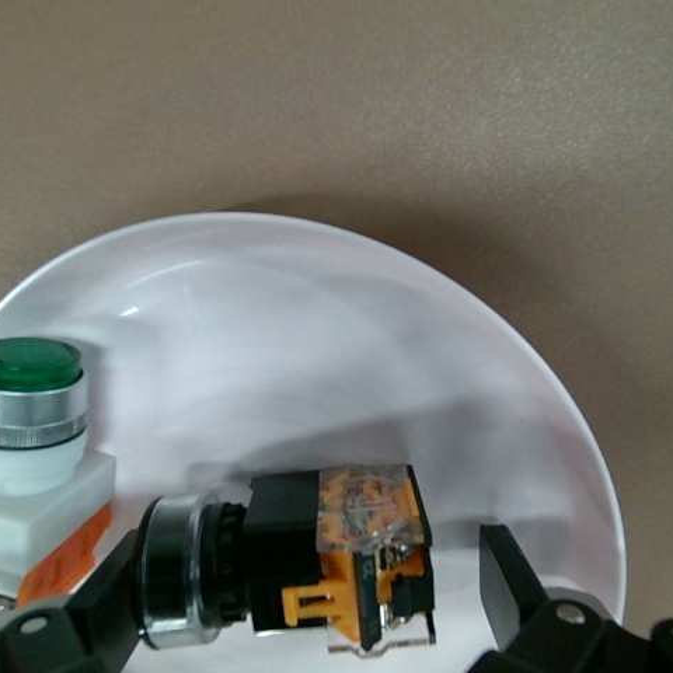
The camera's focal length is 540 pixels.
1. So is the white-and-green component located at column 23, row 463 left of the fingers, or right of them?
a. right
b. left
b
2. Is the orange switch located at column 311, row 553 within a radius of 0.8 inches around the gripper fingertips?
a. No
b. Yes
a
